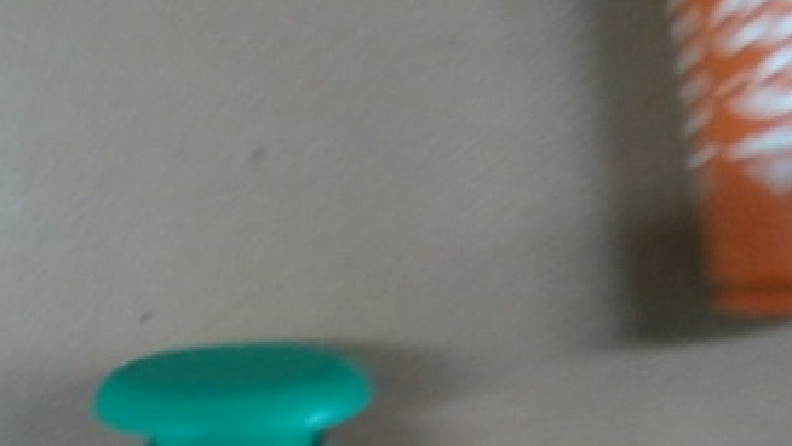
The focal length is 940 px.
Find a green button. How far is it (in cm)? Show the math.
Position in the image: (224, 413)
Opposite edges: (98, 412), (359, 412)
Span in the image = 359 - 98 = 261 px
Actual span ≈ 3.8 cm
Depth = focal length * actual span / span in the image = 940 * 3.8 / 261 = 13.7 cm
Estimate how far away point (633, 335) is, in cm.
14.9
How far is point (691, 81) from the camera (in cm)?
13.1
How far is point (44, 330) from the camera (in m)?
0.161
